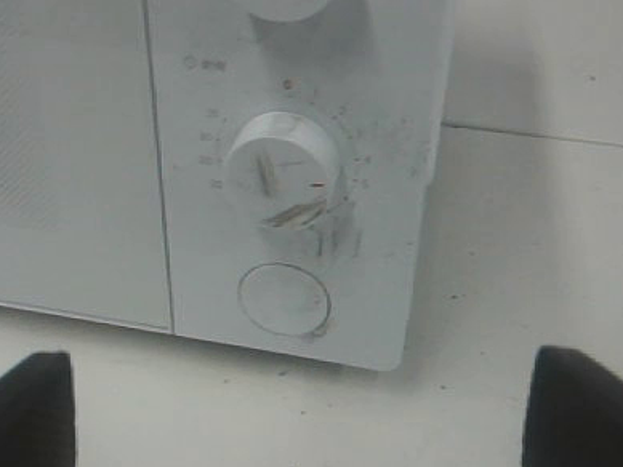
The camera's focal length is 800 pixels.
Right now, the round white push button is 186 millimetres from the gripper tips.
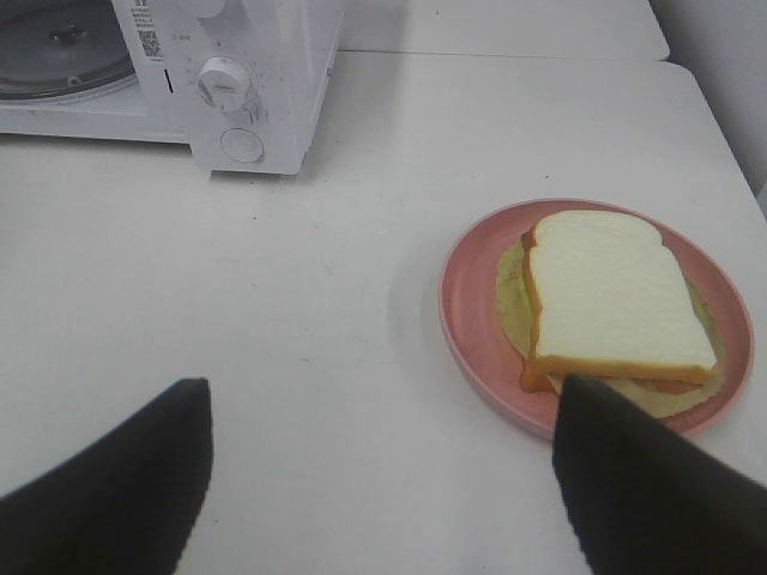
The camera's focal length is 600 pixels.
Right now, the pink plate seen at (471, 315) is 321 millimetres from the gripper tips.
